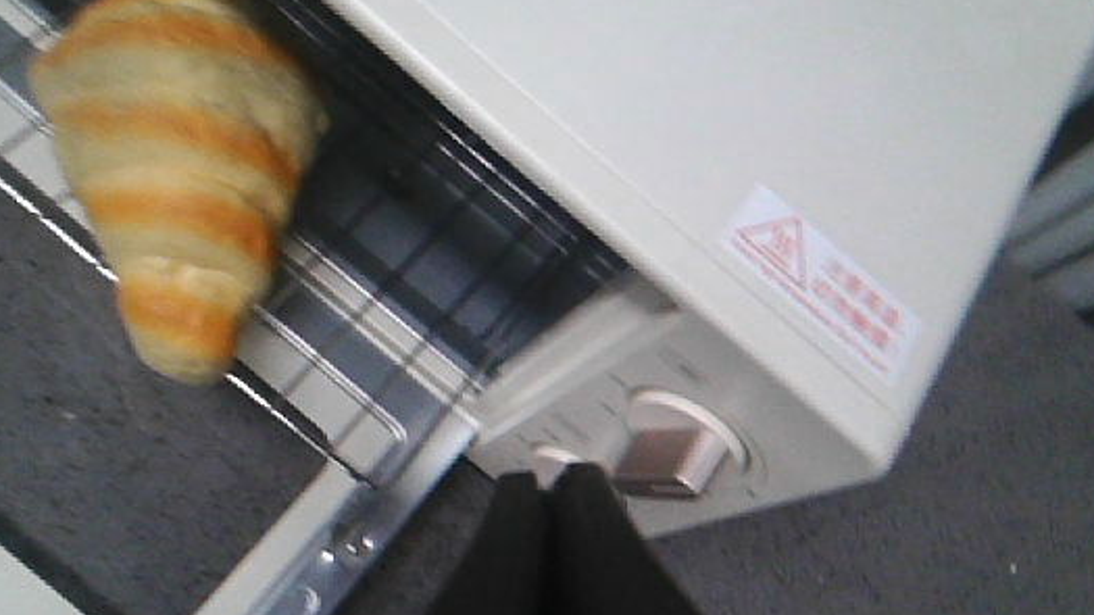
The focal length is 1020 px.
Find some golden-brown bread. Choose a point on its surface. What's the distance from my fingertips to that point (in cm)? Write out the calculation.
Where the fingertips would meet: at (568, 545), depth ≈ 11.7 cm
Golden-brown bread: at (190, 121), depth ≈ 29.2 cm
Ahead = object depth - fingertip depth = 29.2 - 11.7 = 17.5 cm
Right of the fingertips ≈ -10.7 cm
Down from the fingertips ≈ -7.4 cm
Straight-line distance = √(ahead² + right² + down²) = √(17.5² + (-10.7)² + (-7.4)²) = 21.8 cm
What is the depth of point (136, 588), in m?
0.350
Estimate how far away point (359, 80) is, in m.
0.432
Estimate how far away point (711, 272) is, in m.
0.243
